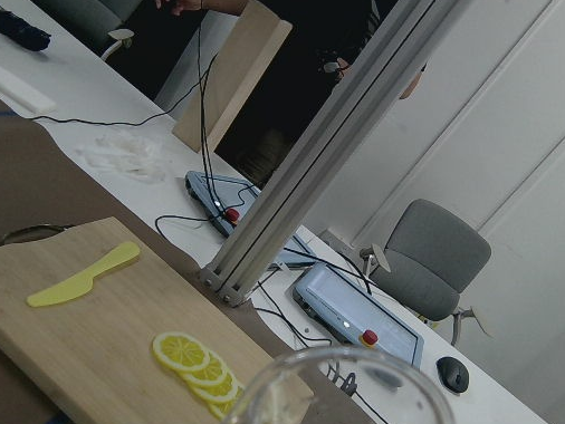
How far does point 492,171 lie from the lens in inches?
92.32

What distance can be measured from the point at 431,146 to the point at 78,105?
5.551 feet

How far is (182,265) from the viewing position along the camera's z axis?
0.675 m

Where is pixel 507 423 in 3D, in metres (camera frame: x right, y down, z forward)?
(0.502, 0.472, 1.131)

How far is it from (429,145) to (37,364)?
7.268 feet

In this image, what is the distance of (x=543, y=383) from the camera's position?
8.118 feet

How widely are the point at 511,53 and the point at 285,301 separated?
1.786m

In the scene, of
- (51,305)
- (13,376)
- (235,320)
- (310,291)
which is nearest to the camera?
(13,376)

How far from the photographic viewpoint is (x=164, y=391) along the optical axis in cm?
47.5

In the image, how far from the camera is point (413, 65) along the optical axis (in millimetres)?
547

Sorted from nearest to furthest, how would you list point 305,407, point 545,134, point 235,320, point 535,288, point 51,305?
point 305,407 → point 51,305 → point 235,320 → point 545,134 → point 535,288

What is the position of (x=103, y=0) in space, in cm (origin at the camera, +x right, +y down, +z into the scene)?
(-85.8, -101.3, 250.9)

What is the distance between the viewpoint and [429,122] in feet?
7.817

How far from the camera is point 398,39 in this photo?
0.547 meters

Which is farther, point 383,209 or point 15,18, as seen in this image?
point 383,209

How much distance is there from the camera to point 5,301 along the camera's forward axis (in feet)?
1.481

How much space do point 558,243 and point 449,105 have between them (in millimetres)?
803

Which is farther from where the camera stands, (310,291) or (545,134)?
(545,134)

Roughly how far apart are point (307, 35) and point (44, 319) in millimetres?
1093

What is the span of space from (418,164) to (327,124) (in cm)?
194.9

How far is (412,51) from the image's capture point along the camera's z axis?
545 millimetres

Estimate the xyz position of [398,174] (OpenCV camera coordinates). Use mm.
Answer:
(555, -180, 2476)
